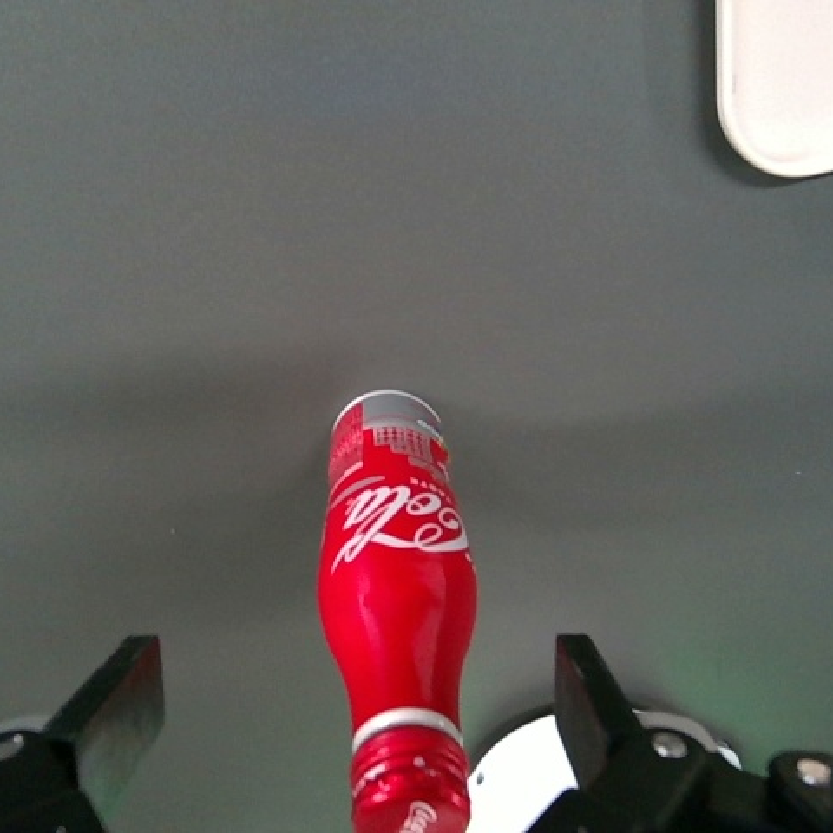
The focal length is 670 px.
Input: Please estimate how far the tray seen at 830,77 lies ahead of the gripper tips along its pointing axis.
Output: About 11.6 cm, forward only.
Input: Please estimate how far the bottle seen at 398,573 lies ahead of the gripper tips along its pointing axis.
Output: About 3.2 cm, forward only.
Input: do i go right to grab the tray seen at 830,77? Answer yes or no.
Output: Yes
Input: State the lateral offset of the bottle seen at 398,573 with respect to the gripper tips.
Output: About 1.1 cm to the right.
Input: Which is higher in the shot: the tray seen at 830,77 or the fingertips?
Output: In the shot, the tray seen at 830,77 appears higher than the fingertips.
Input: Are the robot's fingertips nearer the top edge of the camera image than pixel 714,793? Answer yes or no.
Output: Yes.
